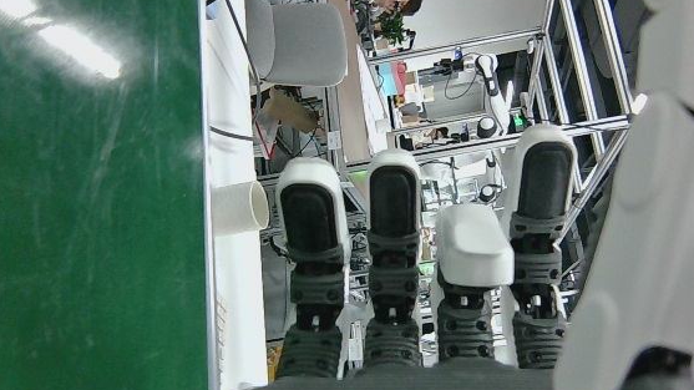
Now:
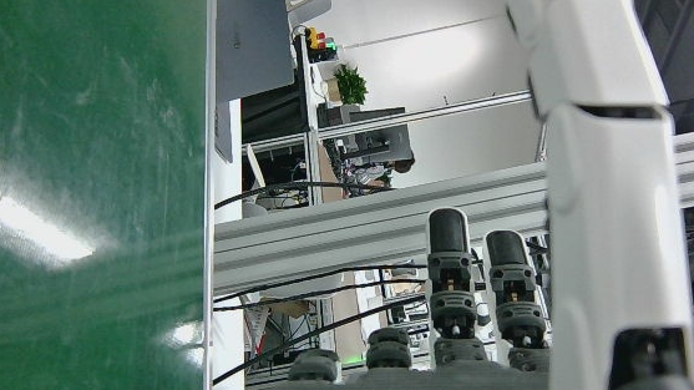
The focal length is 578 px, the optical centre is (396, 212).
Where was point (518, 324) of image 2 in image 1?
moved
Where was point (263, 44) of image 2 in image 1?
out of view
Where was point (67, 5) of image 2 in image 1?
out of view
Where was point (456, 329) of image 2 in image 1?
moved
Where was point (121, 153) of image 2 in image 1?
out of view
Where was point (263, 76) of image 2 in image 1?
out of view
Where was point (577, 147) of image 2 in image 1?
moved
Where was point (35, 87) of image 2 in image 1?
out of view
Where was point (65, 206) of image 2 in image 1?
out of view
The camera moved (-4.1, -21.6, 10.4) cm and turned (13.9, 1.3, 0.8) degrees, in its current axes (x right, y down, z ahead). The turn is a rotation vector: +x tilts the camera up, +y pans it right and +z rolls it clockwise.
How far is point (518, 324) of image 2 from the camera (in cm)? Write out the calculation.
Match in image 1: it moved, so can't triangulate
Depth by eye: about 22.4 cm
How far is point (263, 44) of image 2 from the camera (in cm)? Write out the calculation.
Match in image 1: out of view, so can't triangulate
Depth by eye: about 115.6 cm
